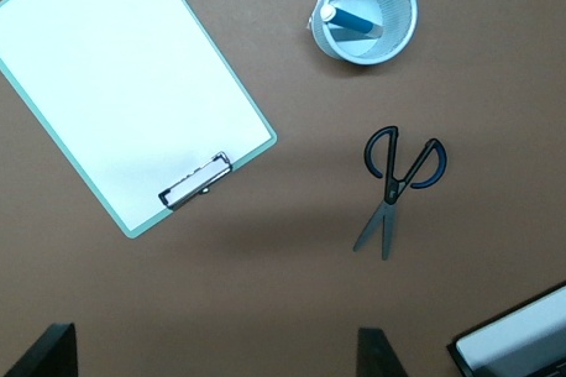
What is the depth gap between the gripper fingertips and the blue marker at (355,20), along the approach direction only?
approx. 0.327 m
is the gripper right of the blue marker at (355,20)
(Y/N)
N
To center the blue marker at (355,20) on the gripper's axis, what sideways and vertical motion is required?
0.115 m right and 0.166 m up
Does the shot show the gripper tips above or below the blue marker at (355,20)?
below
